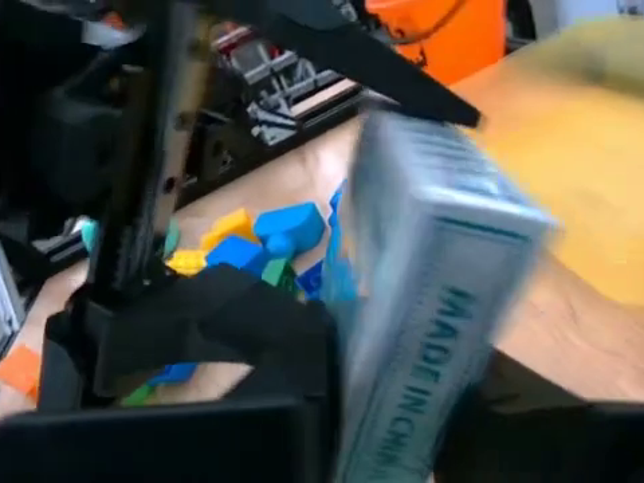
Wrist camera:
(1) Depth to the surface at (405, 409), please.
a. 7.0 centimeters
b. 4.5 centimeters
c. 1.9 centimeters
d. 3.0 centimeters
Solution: a
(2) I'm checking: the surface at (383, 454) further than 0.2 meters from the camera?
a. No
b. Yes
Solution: a
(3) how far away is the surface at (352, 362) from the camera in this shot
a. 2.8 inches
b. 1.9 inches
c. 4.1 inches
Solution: a
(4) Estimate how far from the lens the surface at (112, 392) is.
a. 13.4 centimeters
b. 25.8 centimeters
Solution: a
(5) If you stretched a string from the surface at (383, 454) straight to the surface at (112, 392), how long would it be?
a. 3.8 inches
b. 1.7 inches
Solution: a
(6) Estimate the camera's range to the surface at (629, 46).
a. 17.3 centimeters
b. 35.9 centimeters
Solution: b
